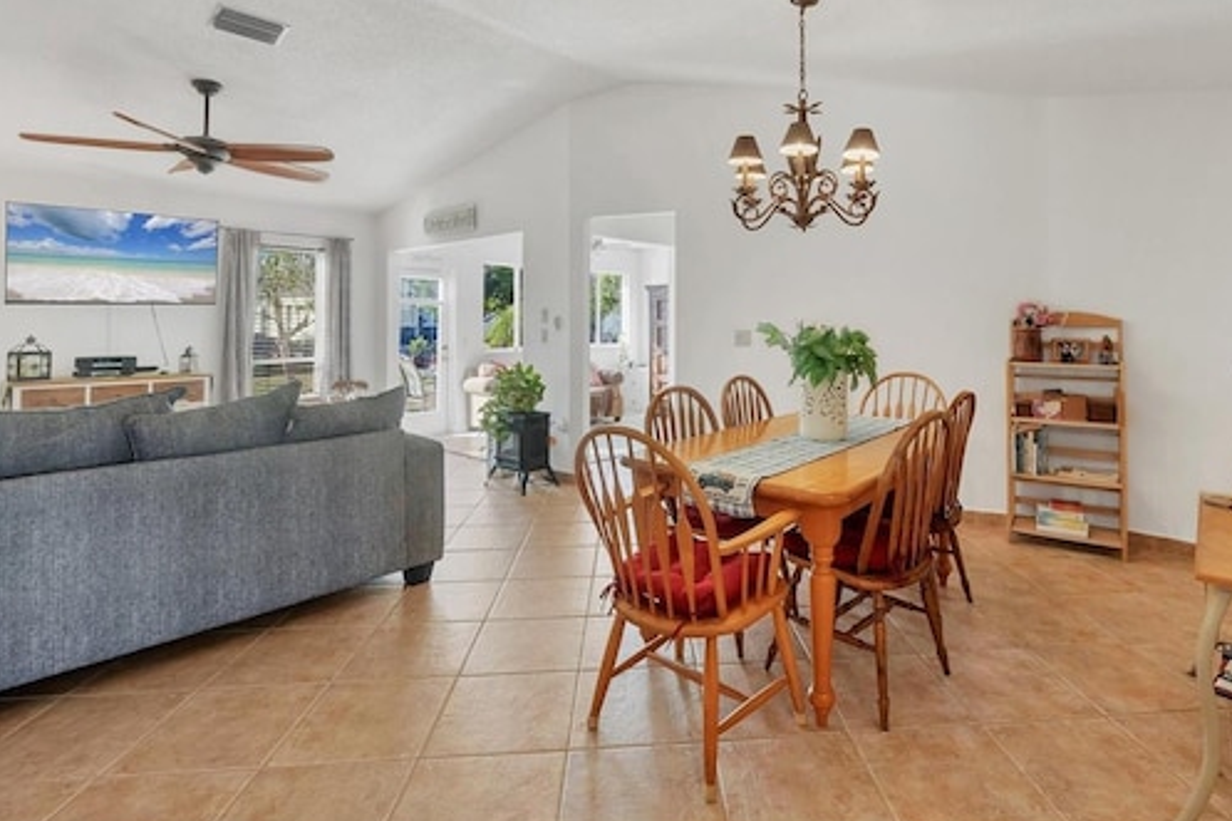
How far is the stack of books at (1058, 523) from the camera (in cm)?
389.7
